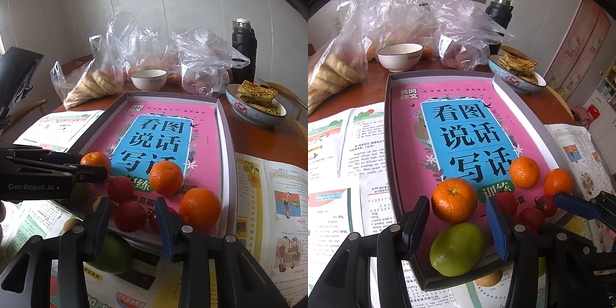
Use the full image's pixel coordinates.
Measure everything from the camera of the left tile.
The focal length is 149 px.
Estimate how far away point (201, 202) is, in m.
0.12
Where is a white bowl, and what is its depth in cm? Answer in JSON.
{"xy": [148, 80], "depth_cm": 36.5}
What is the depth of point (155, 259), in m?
0.13
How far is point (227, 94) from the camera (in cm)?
27.5
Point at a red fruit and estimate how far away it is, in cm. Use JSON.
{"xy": [129, 216], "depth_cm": 13.1}
